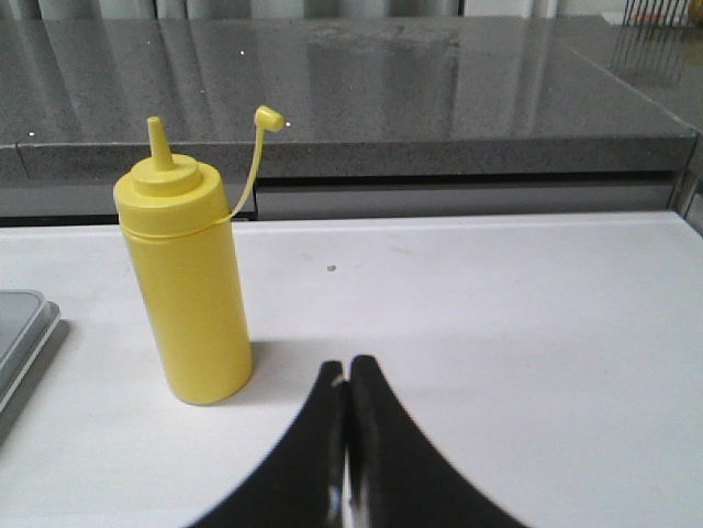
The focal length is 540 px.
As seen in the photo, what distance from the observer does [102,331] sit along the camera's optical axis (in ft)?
1.48

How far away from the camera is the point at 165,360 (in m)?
0.37

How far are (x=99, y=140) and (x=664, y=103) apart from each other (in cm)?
61.5

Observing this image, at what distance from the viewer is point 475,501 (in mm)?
69

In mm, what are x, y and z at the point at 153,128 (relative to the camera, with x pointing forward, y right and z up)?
(299, -107, 68)

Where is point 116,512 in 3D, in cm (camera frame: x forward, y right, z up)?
(32.5, -13.8, -15.5)

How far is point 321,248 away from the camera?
54.9 cm

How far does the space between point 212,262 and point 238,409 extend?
4.70 inches

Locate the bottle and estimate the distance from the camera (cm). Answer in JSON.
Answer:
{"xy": [188, 285], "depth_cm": 32.5}

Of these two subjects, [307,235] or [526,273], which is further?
[307,235]

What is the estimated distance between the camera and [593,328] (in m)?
0.45

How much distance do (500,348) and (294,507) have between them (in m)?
0.39

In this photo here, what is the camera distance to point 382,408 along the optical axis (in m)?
0.10

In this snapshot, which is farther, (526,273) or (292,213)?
(292,213)

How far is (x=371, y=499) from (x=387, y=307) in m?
0.40

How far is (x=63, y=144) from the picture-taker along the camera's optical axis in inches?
20.97

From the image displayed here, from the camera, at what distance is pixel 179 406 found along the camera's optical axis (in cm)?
38.7

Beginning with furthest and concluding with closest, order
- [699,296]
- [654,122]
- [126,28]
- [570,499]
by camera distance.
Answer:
[126,28] > [654,122] > [699,296] > [570,499]
